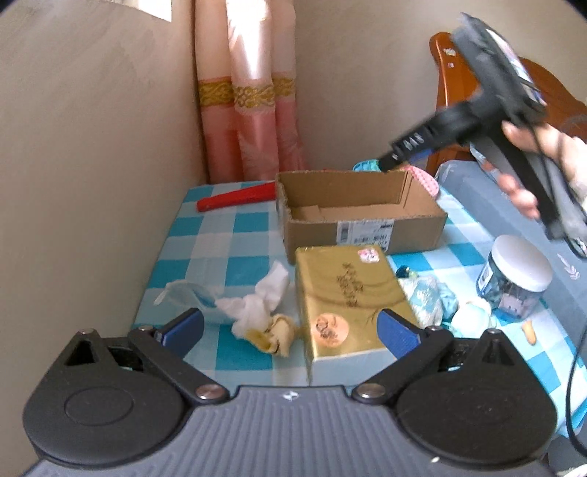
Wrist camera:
Which is nearer to us in this shot, the white-lidded jar at column 513, row 282 or the red folded fan at column 236, row 196?
the white-lidded jar
How far does the camera sit from the gold box at column 348, row 305? Roughly is fine.
22 centimeters
Less than 60 centimeters between the lens and pixel column 316, row 122? Write 1 for yes and 0 for no.
0
